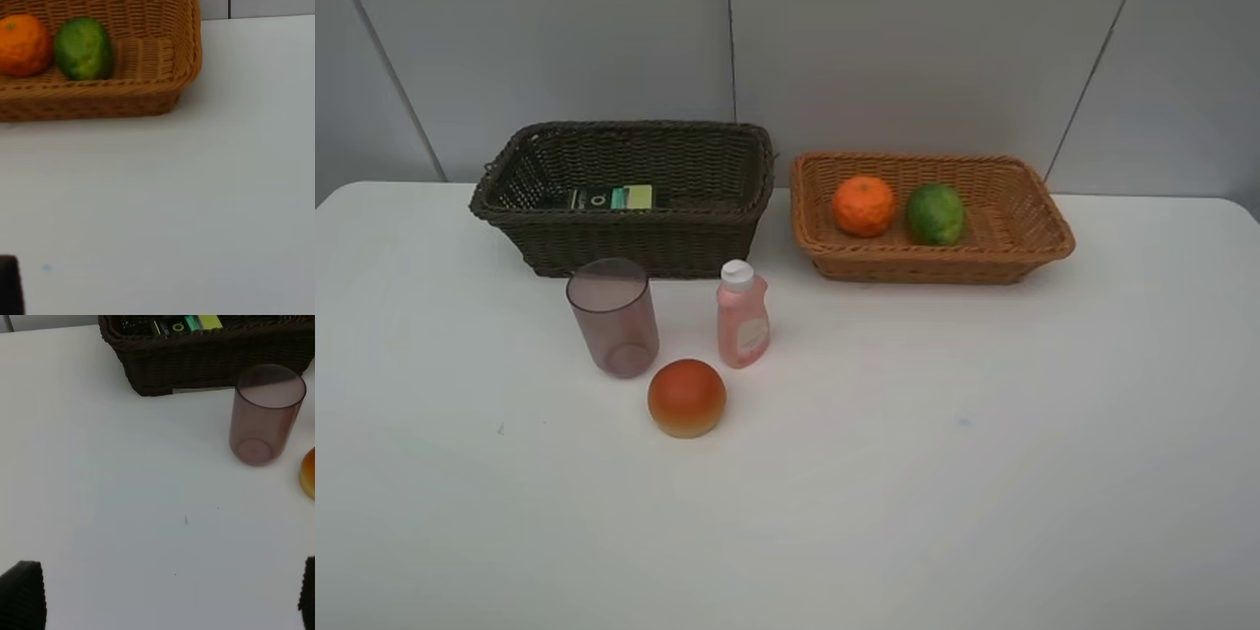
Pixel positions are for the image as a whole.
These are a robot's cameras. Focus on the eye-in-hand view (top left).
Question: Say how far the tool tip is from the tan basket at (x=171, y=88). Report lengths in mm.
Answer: 370 mm

